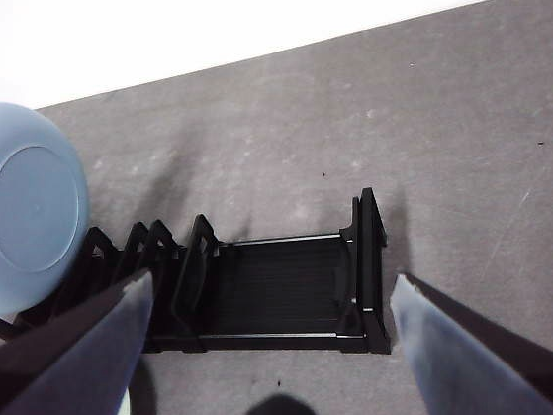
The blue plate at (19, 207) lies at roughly 14.7 in from the camera.
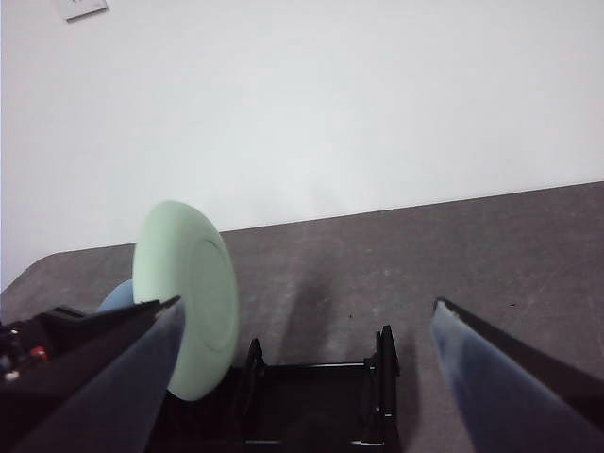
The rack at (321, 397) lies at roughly 20.8 in from the camera.
